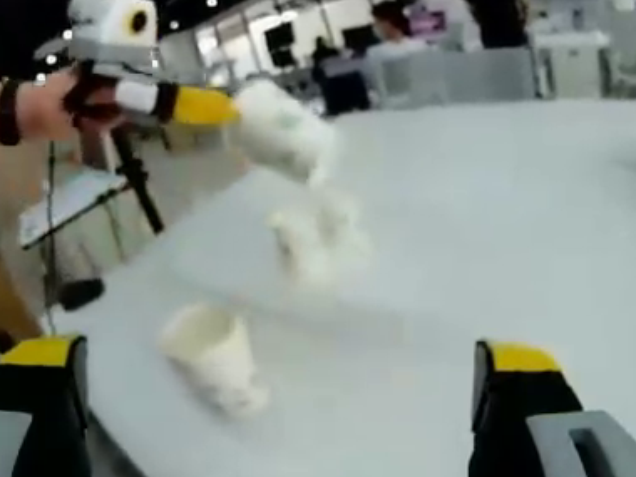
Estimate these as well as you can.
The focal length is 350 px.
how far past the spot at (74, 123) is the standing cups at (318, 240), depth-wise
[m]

Roughly 0.21m

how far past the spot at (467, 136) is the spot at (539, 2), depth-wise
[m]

Roughly 2.43m

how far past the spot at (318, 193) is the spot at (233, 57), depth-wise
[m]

Roughly 4.31m

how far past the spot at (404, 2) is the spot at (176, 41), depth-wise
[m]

Roughly 2.22m

